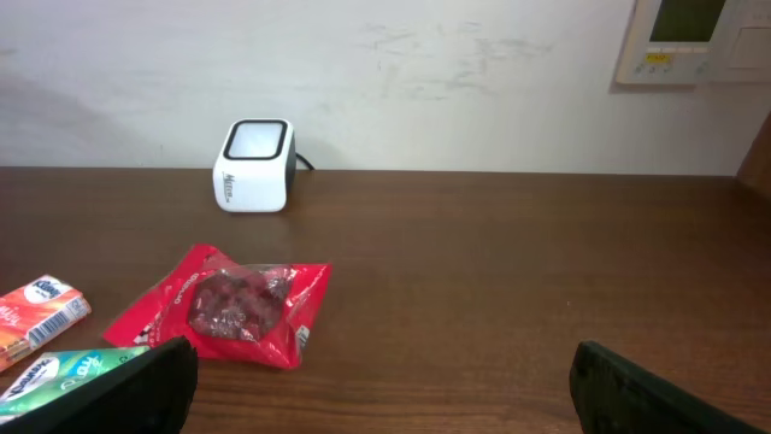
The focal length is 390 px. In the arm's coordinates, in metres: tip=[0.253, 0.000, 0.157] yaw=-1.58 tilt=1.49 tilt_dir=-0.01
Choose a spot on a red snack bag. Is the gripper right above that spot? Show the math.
Red snack bag: pixel (242, 308)
Spot straight below the gripper: below the picture
Offset right in the picture ≈ -0.103 m
Offset up in the picture ≈ 0.152 m
Picture right, in the arm's axes = (cos(yaw), sin(yaw)) = (cos(-1.58), sin(-1.58)) = (-0.009, -1.000)
Picture up, in the arm's axes = (-sin(yaw), cos(yaw)) = (1.000, -0.009)
Move = offset right · picture right + offset up · picture up = -0.103 · (-0.009, -1.000) + 0.152 · (1.000, -0.009) = (0.153, 0.102) m
New position = tip + move = (0.253, 0.000) + (0.153, 0.102) = (0.406, 0.102) m
Distance to move = √(0.153² + 0.102²) = 0.184 m
Lined up (within 0.02 m)? 0.184 ≥ 0.02, so no
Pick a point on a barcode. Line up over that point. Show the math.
Barcode: pixel (49, 327)
Spot straight below the gripper: below the picture
Offset right in the picture ≈ -0.265 m
Offset up in the picture ≈ 0.159 m
Picture right, in the arm's axes = (cos(yaw), sin(yaw)) = (cos(-1.58), sin(-1.58)) = (-0.009, -1.000)
Picture up, in the arm's axes = (-sin(yaw), cos(yaw)) = (1.000, -0.009)
Move = offset right · picture right + offset up · picture up = -0.265 · (-0.009, -1.000) + 0.159 · (1.000, -0.009) = (0.161, 0.264) m
New position = tip + move = (0.253, 0.000) + (0.161, 0.264) = (0.414, 0.264) m
Distance to move = √(0.161² + 0.264²) = 0.309 m
Lined up to begin with (within 0.02 m)? 0.309 ≥ 0.02, so no
